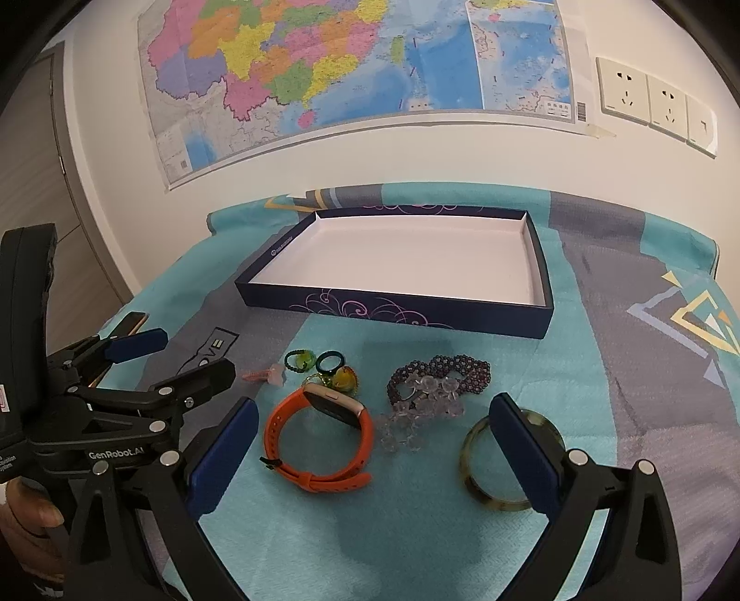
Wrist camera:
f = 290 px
Q1. In this picture, how far from the camera is point x=275, y=212, in centimetres?
A1. Depth: 49.4 cm.

Q2. Which is nearer in depth, point x=457, y=84 or point x=605, y=274?
A2. Point x=605, y=274 is nearer the lens.

Q3. Please report the distance between the lens and point x=166, y=209. Answer in centimetres.
A3. It's roughly 63.7 cm from the lens.

Q4. distance point x=605, y=274 and point x=275, y=212
Answer in centimetres.
A4. Estimated: 53.4 cm.

Q5. Is it the case that point x=422, y=462 is closer to the camera than point x=146, y=179?
A5. yes

Q6. Tell me how far into the scene point x=555, y=121 sits, measured from the camera. Answer in centimetres.
A6. The camera is 25.3 cm from point x=555, y=121.

Q7. How far apart are point x=457, y=84 and point x=422, y=462 in real space, point to point, in centimetres?
A7. 42.9 cm or so.

Q8. Tell me the distance between point x=146, y=179 and point x=555, y=121. Answer in centimetres.
A8. Approximately 101.3 cm.

